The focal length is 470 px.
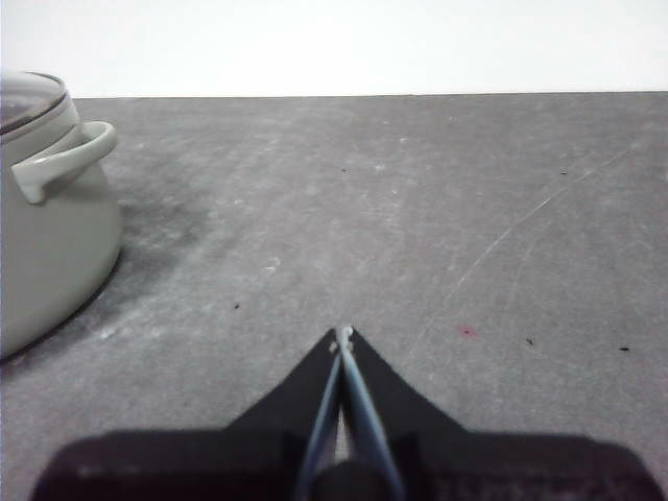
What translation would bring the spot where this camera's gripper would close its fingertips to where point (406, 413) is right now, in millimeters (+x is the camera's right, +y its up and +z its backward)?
(12, -3, 50)

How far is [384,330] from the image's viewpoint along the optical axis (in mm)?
302

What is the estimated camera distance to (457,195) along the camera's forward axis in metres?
0.445

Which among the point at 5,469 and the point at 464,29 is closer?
the point at 5,469

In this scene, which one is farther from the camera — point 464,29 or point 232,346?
point 464,29

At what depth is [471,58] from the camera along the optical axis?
69.1cm

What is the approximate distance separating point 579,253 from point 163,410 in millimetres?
305

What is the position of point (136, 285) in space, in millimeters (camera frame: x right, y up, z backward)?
(-158, -28, -363)

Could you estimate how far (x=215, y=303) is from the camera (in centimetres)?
33.8

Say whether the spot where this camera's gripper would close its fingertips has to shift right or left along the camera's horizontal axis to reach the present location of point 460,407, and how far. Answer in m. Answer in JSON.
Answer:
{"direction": "right", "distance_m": 0.063}

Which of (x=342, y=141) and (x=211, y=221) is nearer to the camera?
(x=211, y=221)

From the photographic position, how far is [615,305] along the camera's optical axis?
0.305 metres

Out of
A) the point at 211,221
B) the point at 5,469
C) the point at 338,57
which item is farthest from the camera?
the point at 338,57

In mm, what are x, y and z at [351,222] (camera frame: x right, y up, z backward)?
(8, 24, -418)

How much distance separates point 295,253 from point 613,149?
0.367m

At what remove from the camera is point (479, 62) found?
27.19 inches

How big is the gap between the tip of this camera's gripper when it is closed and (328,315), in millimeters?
186

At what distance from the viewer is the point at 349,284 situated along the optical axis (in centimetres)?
34.4

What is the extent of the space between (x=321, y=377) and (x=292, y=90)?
73.8 cm

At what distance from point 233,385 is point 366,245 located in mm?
162

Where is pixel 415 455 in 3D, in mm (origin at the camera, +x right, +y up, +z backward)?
(9, -26, -58)

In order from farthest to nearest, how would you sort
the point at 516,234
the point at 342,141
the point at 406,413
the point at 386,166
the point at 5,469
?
the point at 342,141 > the point at 386,166 > the point at 516,234 > the point at 5,469 > the point at 406,413

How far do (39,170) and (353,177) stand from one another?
0.973 ft

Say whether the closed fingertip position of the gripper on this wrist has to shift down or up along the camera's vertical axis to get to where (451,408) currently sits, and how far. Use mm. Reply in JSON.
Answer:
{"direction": "down", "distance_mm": 59}

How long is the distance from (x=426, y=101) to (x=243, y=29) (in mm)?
306

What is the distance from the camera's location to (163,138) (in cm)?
64.1

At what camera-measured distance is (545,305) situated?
311mm
